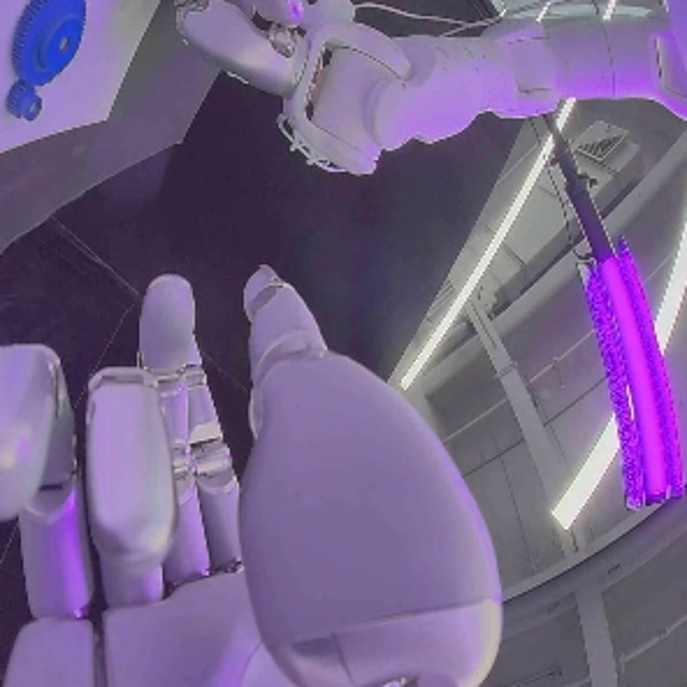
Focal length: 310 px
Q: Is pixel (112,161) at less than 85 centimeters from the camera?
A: yes
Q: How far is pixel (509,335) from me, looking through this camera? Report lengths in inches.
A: 103.5 inches
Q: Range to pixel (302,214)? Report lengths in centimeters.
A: 92.7 centimeters
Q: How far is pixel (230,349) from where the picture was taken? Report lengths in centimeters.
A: 96.2 centimeters
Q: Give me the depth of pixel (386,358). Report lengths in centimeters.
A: 123.7 centimeters
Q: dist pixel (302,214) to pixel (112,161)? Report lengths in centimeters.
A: 61.5 centimeters
